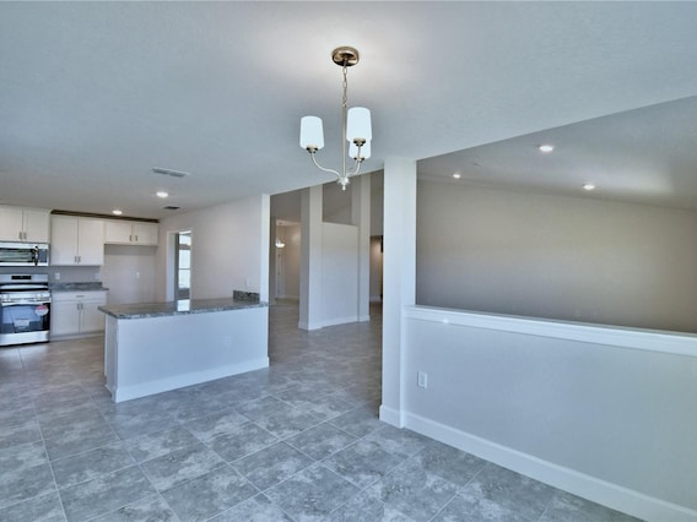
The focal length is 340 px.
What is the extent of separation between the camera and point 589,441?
2052mm

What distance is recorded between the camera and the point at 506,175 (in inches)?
207

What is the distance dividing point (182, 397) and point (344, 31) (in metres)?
3.72

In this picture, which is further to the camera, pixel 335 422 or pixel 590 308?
pixel 590 308

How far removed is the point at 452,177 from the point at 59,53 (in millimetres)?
5889

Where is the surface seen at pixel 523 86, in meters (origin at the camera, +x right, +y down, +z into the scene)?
(0.92, -0.92, 1.74)

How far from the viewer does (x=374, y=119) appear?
2252 millimetres

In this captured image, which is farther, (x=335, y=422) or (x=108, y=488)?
(x=335, y=422)

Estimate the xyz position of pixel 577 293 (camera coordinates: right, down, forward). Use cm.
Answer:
(460, 65, 663)

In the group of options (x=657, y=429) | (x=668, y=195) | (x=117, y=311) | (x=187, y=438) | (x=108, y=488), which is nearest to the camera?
(x=657, y=429)

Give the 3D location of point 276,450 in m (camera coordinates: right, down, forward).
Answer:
(-0.53, 1.43, 2.60)

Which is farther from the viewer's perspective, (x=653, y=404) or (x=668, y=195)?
(x=668, y=195)

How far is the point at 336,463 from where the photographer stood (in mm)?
2411

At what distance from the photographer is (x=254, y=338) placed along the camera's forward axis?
4.66 meters

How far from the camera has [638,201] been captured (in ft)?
17.7

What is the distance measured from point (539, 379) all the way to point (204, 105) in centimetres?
282

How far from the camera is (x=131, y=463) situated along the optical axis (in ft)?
8.07

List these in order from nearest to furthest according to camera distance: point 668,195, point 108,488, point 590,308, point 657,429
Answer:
point 657,429 → point 108,488 → point 668,195 → point 590,308

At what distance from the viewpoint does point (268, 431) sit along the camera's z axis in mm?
2894

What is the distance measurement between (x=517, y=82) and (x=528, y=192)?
18.7 feet

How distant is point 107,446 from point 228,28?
118 inches

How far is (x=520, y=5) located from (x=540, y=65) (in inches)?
17.7

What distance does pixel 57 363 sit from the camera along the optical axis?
489 centimetres
